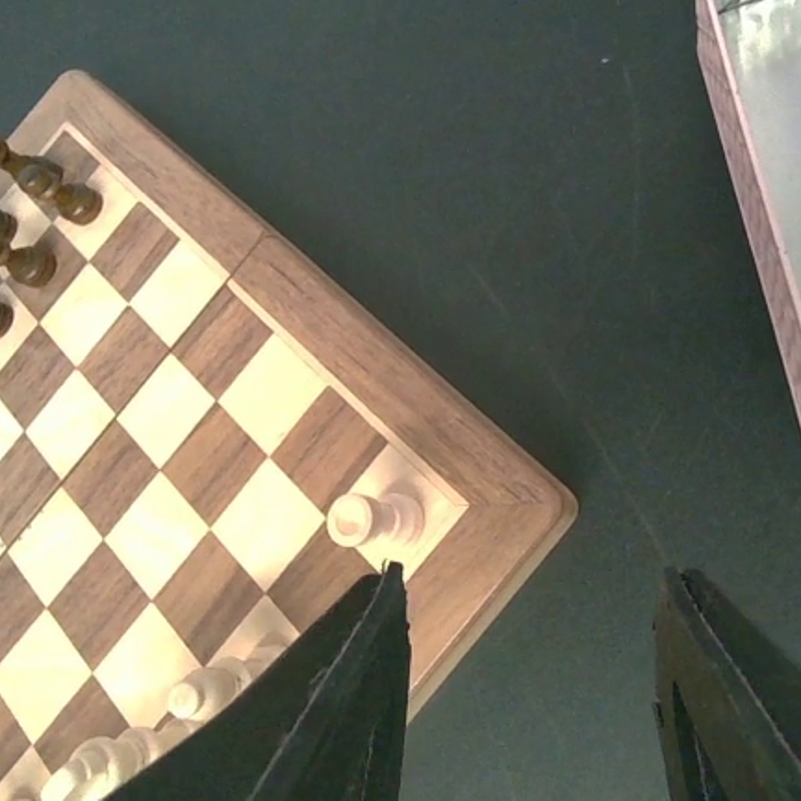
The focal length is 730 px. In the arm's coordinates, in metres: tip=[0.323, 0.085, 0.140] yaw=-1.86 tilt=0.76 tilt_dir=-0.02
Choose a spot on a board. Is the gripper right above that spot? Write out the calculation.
Board: pixel (139, 457)
Spot straight below the gripper: (638, 583)
Gap right in the picture ≈ -0.166 m
Gap up in the picture ≈ 0.040 m
Picture right, in the arm's axes = (cos(yaw), sin(yaw)) = (cos(-1.86), sin(-1.86)) = (-0.285, -0.958)
Picture up, in the arm's axes = (-sin(yaw), cos(yaw)) = (0.958, -0.285)
Move = gap right * picture right + gap up * picture up = -0.166 * (-0.285, -0.958) + 0.040 * (0.958, -0.285) = (0.086, 0.148) m
Target = tip + move = (0.323, 0.085) + (0.086, 0.148) = (0.409, 0.233) m
Distance to move = sqrt(0.086^2 + 0.148^2) = 0.171 m
Lined up (within 0.02 m)? 0.171 >= 0.02, so no
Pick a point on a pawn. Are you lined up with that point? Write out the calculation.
Pawn: pixel (28, 264)
Spot straight below the gripper: (638, 583)
Gap right in the picture ≈ -0.221 m
Gap up in the picture ≈ 0.114 m
Picture right, in the arm's axes = (cos(yaw), sin(yaw)) = (cos(-1.86), sin(-1.86)) = (-0.285, -0.958)
Picture up, in the arm's axes = (-sin(yaw), cos(yaw)) = (0.958, -0.285)
Move = gap right * picture right + gap up * picture up = -0.221 * (-0.285, -0.958) + 0.114 * (0.958, -0.285) = (0.172, 0.179) m
Target = tip + move = (0.323, 0.085) + (0.172, 0.179) = (0.495, 0.264) m
Distance to move = sqrt(0.172^2 + 0.179^2) = 0.248 m
Lined up (within 0.02 m)? 0.248 >= 0.02, so no
